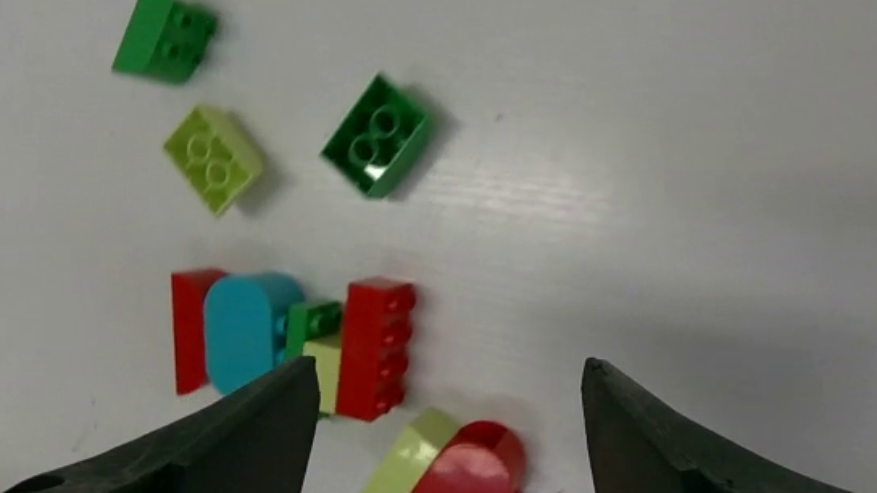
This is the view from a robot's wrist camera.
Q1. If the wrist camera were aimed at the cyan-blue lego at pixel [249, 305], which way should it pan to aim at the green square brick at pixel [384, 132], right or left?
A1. right

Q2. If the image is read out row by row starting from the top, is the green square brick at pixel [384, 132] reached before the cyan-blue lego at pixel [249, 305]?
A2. yes

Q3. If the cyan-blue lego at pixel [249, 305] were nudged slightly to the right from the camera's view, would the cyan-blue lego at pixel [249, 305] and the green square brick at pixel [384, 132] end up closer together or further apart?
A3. closer together

